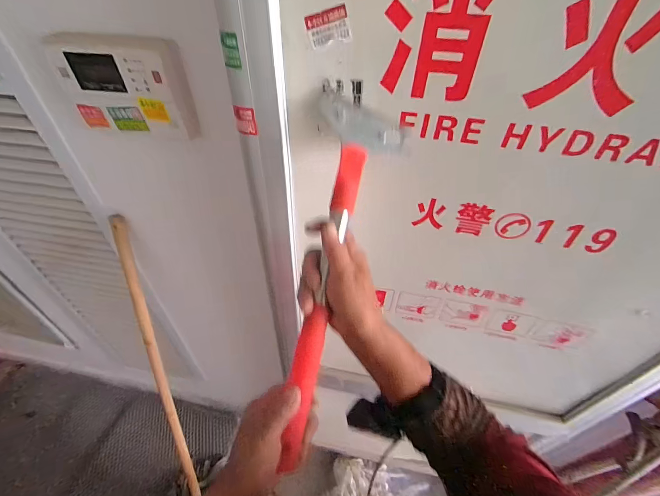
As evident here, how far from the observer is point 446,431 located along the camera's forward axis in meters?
0.328

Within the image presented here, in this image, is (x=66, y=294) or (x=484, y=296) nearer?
(x=484, y=296)

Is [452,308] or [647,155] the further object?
[452,308]

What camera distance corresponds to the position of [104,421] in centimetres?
141.4

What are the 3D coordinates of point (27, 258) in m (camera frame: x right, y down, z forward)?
(-0.832, 0.029, 0.867)

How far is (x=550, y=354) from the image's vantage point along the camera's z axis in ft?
2.073

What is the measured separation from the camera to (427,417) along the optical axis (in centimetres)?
33.8

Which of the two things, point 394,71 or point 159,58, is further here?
point 159,58

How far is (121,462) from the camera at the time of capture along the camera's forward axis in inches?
55.73

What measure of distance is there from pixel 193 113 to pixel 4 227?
71.3 centimetres

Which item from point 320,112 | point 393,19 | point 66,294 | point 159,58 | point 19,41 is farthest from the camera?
point 66,294

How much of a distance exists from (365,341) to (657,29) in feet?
1.173

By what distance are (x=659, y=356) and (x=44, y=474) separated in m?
2.058

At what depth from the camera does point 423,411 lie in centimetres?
34.0

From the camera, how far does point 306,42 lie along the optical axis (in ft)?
1.012

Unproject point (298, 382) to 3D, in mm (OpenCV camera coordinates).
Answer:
(-32, 137, 315)

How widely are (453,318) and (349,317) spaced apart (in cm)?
30.8

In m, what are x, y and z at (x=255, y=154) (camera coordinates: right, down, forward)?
(-0.089, -0.113, 0.385)

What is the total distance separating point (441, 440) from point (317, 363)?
6.31 inches

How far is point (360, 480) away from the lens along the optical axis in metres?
1.149

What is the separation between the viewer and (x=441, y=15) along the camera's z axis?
0.280m

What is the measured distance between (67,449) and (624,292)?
1.987m

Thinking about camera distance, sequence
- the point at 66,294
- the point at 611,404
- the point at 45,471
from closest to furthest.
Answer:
the point at 611,404, the point at 66,294, the point at 45,471
